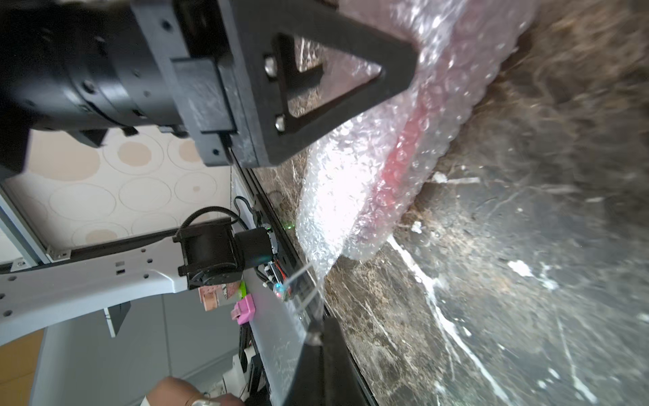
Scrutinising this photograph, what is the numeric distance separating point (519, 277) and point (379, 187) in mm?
88

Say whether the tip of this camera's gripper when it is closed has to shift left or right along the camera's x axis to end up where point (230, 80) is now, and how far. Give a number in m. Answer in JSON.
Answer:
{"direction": "left", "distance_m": 0.035}

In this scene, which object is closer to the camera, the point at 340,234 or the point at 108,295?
the point at 340,234

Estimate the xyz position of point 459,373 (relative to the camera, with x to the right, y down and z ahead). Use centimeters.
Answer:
(9.8, 11.5, 16.2)

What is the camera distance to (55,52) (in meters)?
0.10

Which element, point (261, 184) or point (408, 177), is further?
point (261, 184)

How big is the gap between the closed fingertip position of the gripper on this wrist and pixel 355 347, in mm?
208

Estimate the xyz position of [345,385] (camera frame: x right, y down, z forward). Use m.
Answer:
(0.006, 0.047, 0.062)

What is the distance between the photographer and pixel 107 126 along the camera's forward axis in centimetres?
12.2

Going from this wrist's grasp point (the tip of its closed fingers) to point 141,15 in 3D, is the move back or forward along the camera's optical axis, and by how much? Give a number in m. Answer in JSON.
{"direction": "back", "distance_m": 0.022}

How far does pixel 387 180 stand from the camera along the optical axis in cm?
13.3

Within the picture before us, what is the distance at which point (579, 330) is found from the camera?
0.11 metres

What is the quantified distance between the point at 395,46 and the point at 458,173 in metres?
0.09

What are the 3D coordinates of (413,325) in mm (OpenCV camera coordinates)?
(76, 96, 190)

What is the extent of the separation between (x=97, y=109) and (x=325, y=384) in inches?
6.02

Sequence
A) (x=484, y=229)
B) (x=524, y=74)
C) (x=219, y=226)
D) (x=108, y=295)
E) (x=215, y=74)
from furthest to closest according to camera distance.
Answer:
(x=219, y=226)
(x=108, y=295)
(x=484, y=229)
(x=524, y=74)
(x=215, y=74)

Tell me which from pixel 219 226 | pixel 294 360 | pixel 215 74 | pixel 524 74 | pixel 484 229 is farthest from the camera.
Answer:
pixel 294 360

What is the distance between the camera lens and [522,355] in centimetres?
12.9

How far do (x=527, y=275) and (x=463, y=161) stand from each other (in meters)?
0.07

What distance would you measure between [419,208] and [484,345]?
9.0 cm

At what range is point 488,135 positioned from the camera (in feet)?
0.41

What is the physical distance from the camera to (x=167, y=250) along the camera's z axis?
313 mm

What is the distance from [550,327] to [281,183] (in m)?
0.33

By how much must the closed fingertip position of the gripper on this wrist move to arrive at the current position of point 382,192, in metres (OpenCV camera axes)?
(0.035, -0.056, 0.043)

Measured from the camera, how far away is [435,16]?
9.2cm

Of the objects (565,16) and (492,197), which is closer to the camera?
(565,16)

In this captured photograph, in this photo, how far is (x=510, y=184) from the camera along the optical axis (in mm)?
121
